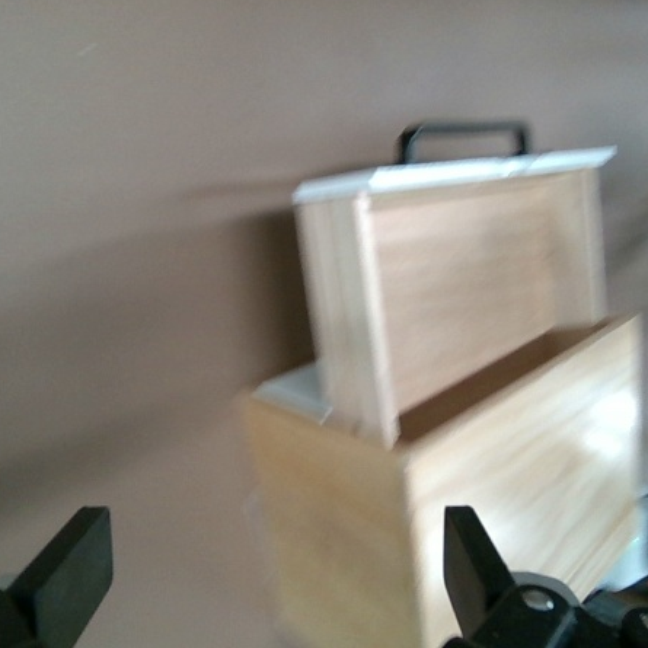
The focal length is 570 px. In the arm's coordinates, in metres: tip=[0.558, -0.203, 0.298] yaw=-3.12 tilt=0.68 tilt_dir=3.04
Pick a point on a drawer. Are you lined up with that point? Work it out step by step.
Drawer: at (469, 286)
Going straight down, the gripper lands at: (36, 342)
Offset right in the picture ≈ 0.382 m
Offset up in the picture ≈ 0.010 m
Picture right, in the arm's axes = (cos(yaw), sin(yaw)) = (cos(-3.12), sin(-3.12)) = (-1.000, -0.022)
Picture up, in the arm's axes = (-sin(yaw), cos(yaw)) = (0.022, -1.000)
Move = offset right * picture right + offset up * picture up = 0.382 * (-1.000, -0.022) + 0.010 * (0.022, -1.000) = (-0.382, -0.018) m
New position = tip + move = (0.558, -0.203) + (-0.382, -0.018) = (0.176, -0.221) m
Length of the move = sqrt((-0.382)^2 + (-0.018)^2) = 0.382 m
Lined up (within 0.02 m)? 0.382 >= 0.02, so no
